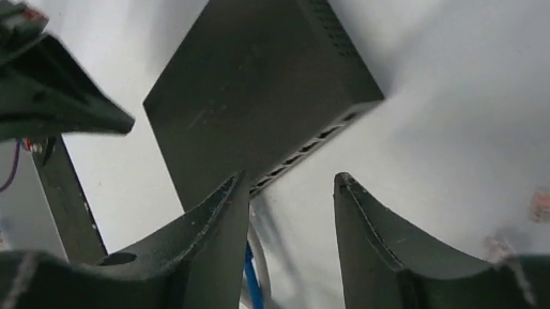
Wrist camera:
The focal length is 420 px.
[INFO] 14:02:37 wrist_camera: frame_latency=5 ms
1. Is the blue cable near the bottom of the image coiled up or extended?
Extended
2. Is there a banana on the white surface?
No, there is not.
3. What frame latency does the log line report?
The log line reports a frame latency of 5 ms.
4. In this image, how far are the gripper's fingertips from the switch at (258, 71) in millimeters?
85 millimetres
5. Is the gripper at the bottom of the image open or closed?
The gripper is open.
